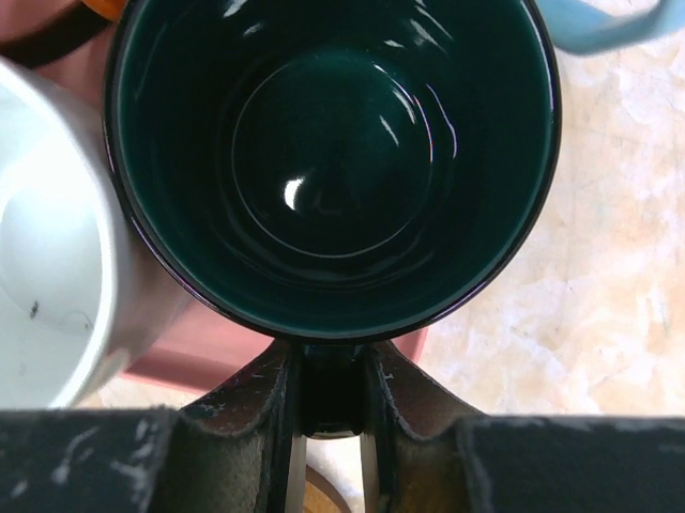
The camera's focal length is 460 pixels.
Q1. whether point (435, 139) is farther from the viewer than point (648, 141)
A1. no

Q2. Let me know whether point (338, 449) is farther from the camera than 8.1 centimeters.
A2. yes

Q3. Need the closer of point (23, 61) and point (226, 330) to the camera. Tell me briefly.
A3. It's point (23, 61).

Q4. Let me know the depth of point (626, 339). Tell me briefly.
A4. That's 19.1 centimeters.

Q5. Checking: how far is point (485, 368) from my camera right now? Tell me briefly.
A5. Its depth is about 18.9 centimeters.

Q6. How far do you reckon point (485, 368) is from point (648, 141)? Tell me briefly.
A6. The distance is about 11.3 centimeters.

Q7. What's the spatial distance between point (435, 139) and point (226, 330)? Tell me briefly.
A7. Roughly 10.4 centimeters.

